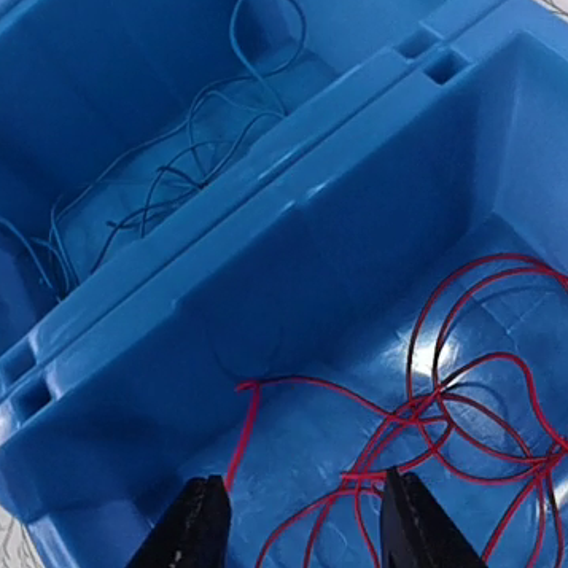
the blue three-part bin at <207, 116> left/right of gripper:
left
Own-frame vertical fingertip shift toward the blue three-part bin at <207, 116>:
up
